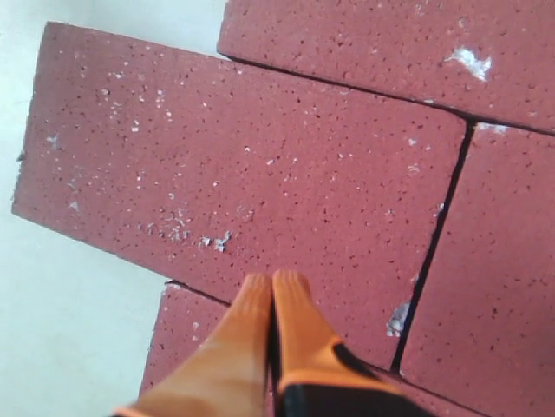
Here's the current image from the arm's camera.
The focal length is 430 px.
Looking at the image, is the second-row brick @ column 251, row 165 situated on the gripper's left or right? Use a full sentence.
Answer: The second-row brick @ column 251, row 165 is positioned to the gripper's left.
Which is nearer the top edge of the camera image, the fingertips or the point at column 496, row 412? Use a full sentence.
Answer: The fingertips are nearer the top of the camera image than the point at column 496, row 412.
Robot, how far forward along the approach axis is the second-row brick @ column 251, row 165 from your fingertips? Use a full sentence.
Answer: The forward offset of the second-row brick @ column 251, row 165 from the gripper's fingertips along the gripper's axis is 10.3 cm.
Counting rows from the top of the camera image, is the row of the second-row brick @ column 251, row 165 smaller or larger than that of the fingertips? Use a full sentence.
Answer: The row number is smaller for the second-row brick @ column 251, row 165.
